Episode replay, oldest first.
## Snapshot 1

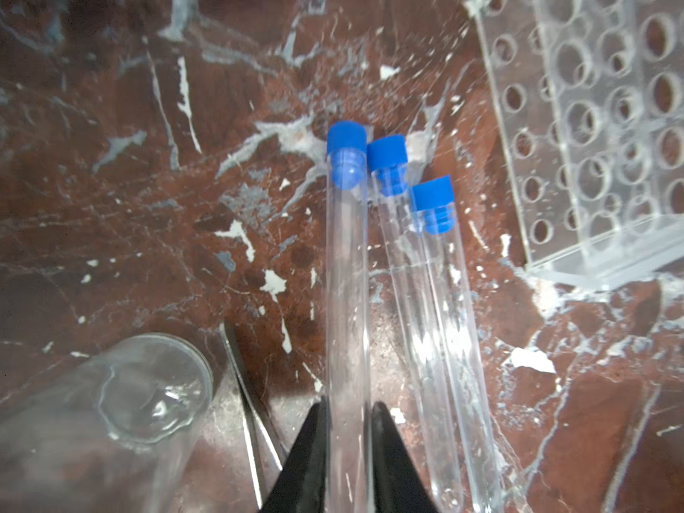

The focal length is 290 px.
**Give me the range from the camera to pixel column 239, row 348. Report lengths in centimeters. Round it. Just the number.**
12

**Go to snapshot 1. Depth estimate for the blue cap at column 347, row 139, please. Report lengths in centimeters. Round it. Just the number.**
11

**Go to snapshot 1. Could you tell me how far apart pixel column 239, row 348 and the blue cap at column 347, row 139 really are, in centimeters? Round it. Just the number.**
9

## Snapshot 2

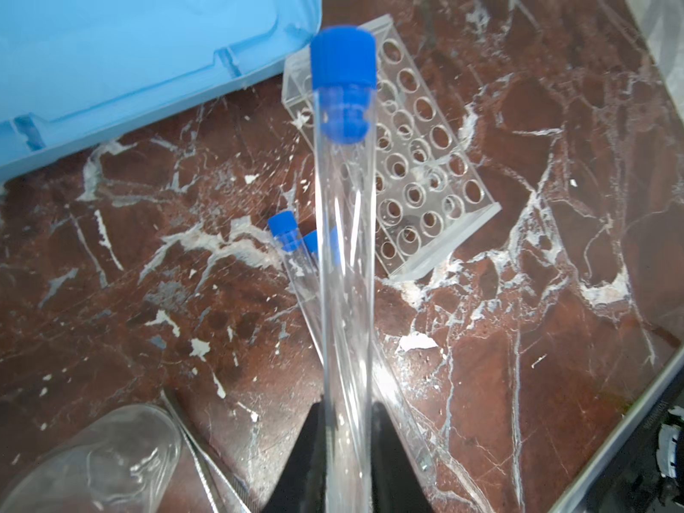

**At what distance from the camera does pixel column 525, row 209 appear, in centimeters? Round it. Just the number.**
23

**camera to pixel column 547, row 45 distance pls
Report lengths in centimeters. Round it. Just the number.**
26

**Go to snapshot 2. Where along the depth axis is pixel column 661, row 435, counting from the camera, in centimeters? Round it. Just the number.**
23

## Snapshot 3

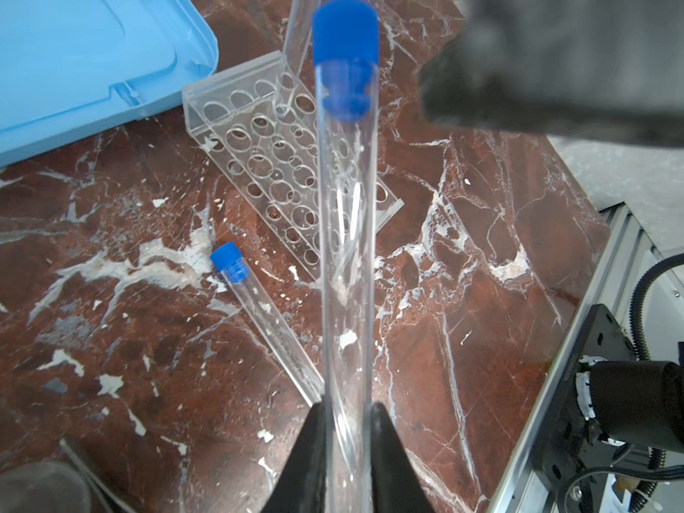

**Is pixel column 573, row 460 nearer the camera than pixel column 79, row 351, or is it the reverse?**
pixel column 79, row 351

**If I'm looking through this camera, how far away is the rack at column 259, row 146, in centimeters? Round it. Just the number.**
21

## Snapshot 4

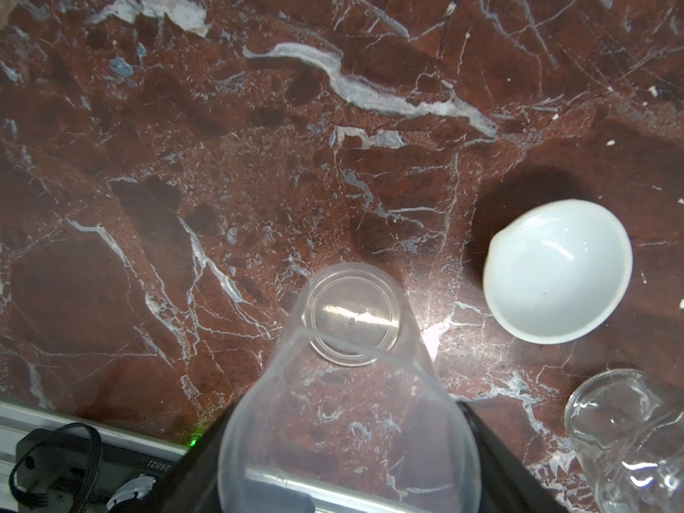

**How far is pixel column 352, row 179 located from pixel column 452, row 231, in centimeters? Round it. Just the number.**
6

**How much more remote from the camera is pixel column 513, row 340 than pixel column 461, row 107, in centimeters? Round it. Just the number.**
3

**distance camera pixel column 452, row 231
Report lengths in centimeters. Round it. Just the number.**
15

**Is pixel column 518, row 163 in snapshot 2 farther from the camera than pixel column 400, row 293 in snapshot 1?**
yes

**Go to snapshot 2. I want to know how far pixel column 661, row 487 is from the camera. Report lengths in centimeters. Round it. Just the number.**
22

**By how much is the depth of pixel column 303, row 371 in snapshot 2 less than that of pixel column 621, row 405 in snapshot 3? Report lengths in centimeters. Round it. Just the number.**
6

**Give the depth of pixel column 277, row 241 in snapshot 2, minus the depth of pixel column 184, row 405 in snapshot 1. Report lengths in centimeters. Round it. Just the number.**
6

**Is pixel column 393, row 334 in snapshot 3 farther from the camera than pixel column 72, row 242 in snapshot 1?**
yes

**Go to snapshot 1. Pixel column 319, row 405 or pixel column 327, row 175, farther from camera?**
pixel column 327, row 175

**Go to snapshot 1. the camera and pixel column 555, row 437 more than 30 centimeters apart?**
no

